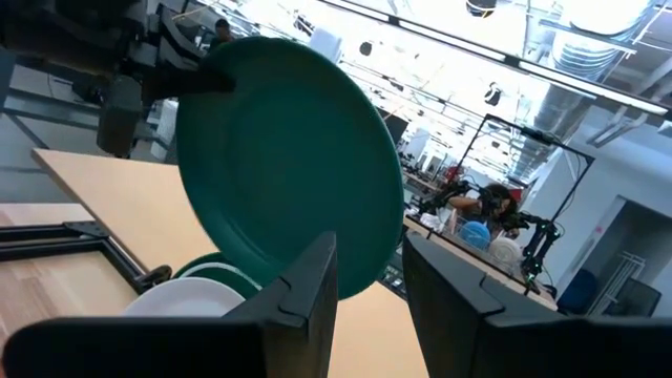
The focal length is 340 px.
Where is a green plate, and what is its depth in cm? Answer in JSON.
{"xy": [290, 172], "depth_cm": 35.1}
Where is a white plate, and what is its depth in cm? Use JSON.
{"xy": [190, 295], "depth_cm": 39.0}
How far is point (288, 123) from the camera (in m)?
0.330
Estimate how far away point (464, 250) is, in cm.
228.1
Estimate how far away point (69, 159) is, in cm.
97.6
